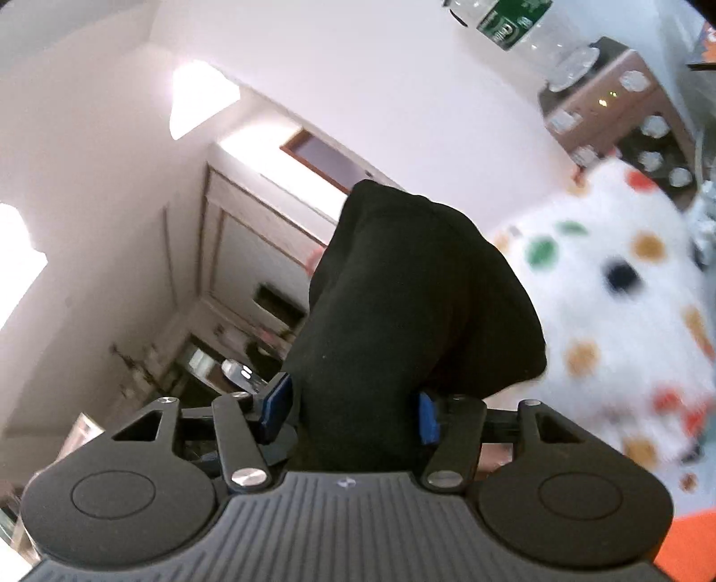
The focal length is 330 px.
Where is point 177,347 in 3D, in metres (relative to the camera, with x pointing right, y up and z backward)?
(-2.456, -0.657, -4.255)

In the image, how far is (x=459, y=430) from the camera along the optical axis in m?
0.075

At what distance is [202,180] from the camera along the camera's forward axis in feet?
8.748

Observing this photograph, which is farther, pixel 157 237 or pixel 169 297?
pixel 169 297

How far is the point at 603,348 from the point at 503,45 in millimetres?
592

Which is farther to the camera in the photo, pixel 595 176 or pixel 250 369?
pixel 250 369

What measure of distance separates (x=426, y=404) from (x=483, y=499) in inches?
2.00

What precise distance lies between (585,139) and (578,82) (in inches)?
4.48

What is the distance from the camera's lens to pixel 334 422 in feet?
0.357

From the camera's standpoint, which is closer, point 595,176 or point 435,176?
point 595,176

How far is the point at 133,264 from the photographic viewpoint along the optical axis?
99.10 inches

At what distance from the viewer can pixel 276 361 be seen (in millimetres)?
4282

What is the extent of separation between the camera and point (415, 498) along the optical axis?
0.051 metres

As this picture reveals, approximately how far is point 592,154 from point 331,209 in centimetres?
221.1

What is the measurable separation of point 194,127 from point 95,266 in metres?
1.287

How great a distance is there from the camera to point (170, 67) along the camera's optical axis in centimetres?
134.9

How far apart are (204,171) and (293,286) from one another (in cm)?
148.3

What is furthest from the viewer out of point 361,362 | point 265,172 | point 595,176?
point 265,172

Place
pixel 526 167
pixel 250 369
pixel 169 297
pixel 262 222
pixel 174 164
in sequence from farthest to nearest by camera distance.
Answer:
1. pixel 250 369
2. pixel 169 297
3. pixel 262 222
4. pixel 174 164
5. pixel 526 167

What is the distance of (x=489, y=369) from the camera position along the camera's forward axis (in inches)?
5.73

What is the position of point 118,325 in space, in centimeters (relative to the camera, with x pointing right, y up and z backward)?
(-242.0, -25.4, -286.1)

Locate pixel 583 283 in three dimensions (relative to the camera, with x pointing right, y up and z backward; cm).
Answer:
(19.6, 1.5, -23.0)

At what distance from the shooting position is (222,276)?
398.6 cm
